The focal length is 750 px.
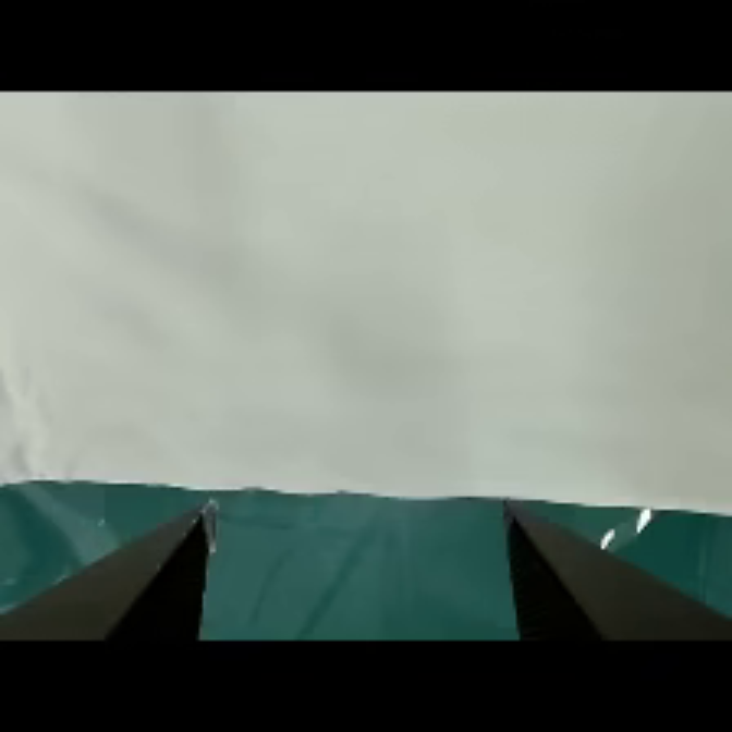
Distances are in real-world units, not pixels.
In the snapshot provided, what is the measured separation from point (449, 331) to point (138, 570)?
157mm

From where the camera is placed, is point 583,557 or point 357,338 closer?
point 583,557

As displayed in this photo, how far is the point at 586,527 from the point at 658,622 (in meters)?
0.150

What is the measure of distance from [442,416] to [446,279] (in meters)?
0.049

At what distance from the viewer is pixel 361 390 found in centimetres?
27.3

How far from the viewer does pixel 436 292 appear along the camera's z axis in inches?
9.89

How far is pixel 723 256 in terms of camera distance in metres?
0.215

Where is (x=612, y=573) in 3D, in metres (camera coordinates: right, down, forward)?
(0.052, 0.029, 0.131)

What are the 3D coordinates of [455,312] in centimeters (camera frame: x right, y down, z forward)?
(4.6, -3.2, 25.1)

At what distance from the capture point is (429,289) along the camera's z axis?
0.252 m

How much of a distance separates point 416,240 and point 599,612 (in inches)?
5.96

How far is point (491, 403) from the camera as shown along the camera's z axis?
0.256 meters

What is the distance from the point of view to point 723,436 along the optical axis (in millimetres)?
231

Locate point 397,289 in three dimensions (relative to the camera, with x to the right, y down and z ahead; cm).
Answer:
(2.7, -4.0, 25.6)

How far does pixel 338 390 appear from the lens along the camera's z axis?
0.910ft

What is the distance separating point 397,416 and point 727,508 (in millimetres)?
110

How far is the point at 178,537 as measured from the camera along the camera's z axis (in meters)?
0.143

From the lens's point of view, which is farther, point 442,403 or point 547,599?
point 442,403

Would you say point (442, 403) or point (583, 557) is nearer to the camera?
point (583, 557)

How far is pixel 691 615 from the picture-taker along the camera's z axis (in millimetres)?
115

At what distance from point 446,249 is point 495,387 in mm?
49
